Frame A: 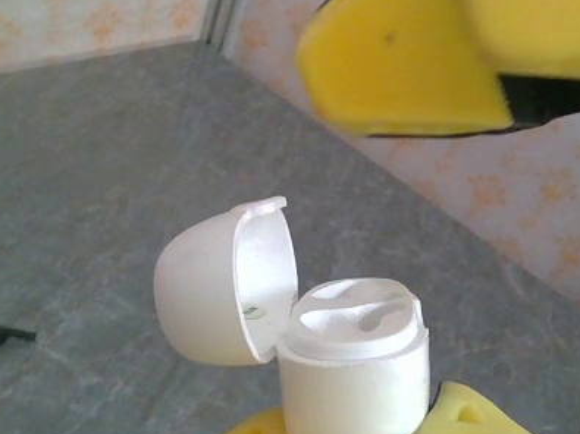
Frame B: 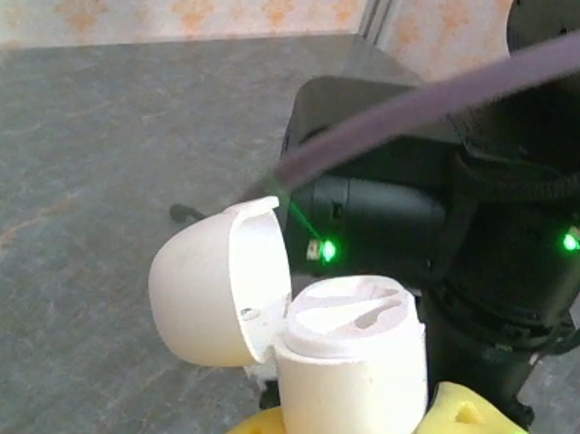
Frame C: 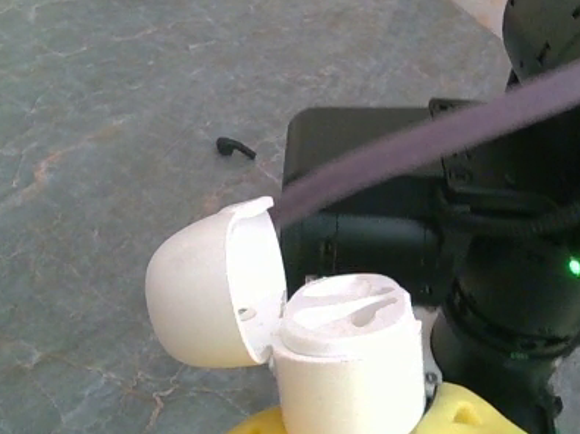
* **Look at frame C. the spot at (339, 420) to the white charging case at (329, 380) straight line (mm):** 5
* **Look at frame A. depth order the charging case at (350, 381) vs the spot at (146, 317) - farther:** spot at (146, 317)
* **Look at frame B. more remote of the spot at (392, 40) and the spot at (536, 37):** spot at (392, 40)
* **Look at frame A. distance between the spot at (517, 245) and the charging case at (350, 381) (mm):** 765
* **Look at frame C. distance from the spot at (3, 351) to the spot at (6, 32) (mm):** 304
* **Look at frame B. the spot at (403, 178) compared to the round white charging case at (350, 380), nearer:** round white charging case at (350, 380)
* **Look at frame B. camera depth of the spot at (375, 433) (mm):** 72
